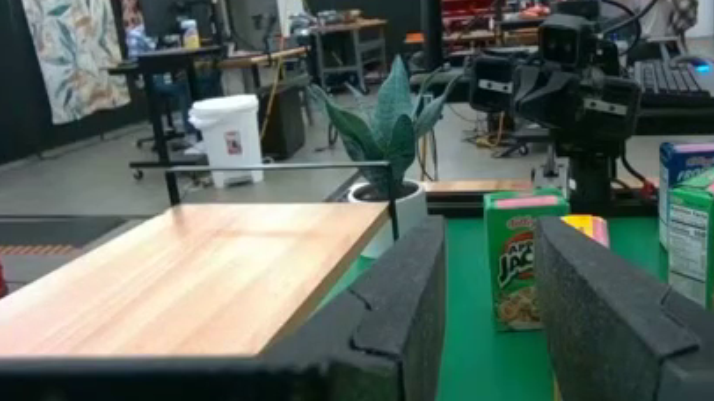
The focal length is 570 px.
gripper lateral delta to the green cereal box at (514, 208) - right: 53 millimeters
axial distance tip to the green cereal box at (514, 208) - 350 millimeters
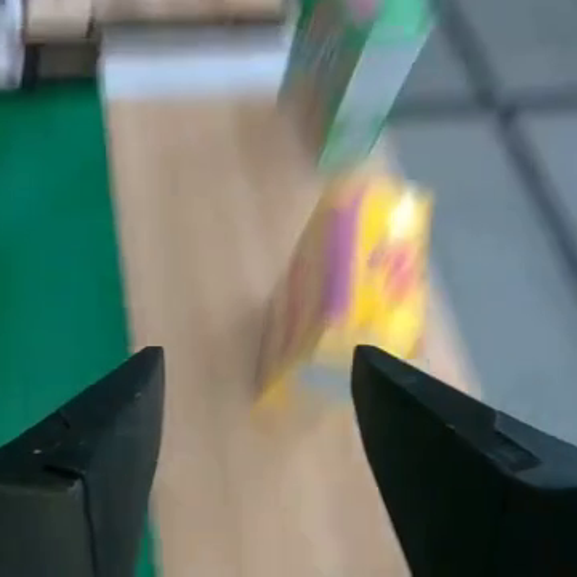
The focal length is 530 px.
gripper lateral delta to the green cereal box at (361, 37) - right: 60 millimeters
axial distance tip to the green cereal box at (361, 37) - 200 millimeters
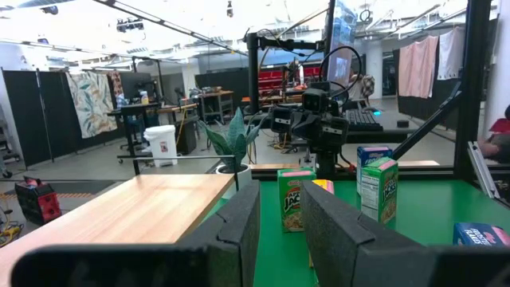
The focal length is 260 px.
gripper lateral delta to the green cereal box at (291, 176) - right: 54 millimeters
axial distance tip to the green cereal box at (291, 176) - 350 millimeters
